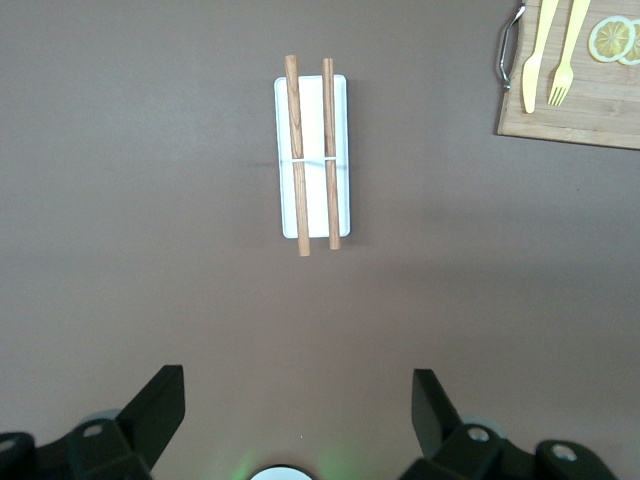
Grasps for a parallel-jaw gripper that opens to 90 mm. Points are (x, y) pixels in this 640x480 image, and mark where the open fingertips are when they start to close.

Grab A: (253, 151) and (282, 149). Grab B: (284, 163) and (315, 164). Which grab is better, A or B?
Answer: B

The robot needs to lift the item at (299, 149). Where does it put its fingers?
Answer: [[285, 161], [314, 159]]

